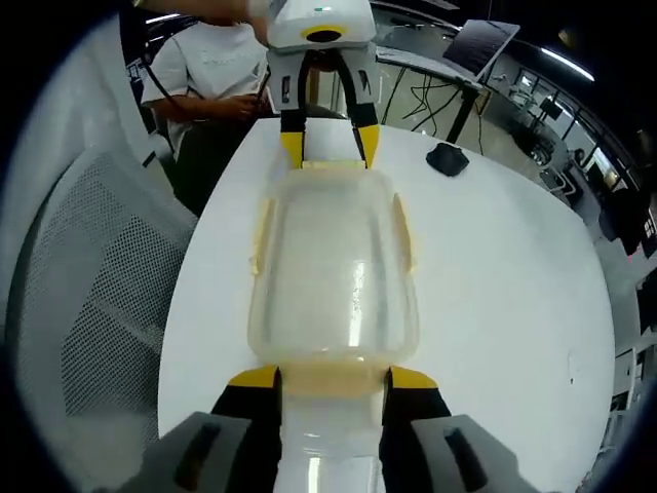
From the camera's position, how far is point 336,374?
10.8cm

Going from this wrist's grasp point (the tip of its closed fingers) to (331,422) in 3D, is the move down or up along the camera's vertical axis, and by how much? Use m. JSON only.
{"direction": "down", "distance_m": 0.079}

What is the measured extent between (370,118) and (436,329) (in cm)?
21.1

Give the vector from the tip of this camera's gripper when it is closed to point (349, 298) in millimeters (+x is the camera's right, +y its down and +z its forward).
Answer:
(3, -28, 31)

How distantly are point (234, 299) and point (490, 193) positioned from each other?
16.76 inches

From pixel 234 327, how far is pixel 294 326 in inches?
2.62

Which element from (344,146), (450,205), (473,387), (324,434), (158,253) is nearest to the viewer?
(324,434)

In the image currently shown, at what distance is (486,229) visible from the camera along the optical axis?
0.839 ft

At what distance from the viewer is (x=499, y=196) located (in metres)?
0.301

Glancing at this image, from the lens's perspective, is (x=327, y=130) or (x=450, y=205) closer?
(x=450, y=205)

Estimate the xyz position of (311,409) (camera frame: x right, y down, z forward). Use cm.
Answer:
(-1.6, 12.2, 14.8)

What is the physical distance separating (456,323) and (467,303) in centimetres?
2.9

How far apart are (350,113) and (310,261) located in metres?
0.144

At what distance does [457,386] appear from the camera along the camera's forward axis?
0.524 ft

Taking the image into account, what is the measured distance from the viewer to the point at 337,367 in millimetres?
109

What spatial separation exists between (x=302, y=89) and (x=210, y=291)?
21.1 cm

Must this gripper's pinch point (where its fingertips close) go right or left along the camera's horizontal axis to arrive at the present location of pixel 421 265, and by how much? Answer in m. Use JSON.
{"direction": "right", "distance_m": 0.086}

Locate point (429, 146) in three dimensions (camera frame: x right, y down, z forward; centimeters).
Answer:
(19.0, -22.1, 34.1)

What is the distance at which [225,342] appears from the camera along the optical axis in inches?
6.58

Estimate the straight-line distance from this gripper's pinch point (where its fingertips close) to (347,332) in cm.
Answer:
2.0

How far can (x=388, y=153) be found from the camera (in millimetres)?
309

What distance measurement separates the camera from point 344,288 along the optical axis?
16.3 cm

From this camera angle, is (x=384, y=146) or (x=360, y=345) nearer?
(x=360, y=345)

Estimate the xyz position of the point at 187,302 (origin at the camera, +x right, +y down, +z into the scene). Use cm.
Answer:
(-14.2, 4.1, 17.9)

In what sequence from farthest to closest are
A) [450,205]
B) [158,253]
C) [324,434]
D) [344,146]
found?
[344,146]
[450,205]
[158,253]
[324,434]

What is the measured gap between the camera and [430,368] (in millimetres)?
169

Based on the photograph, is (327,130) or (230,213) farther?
(327,130)
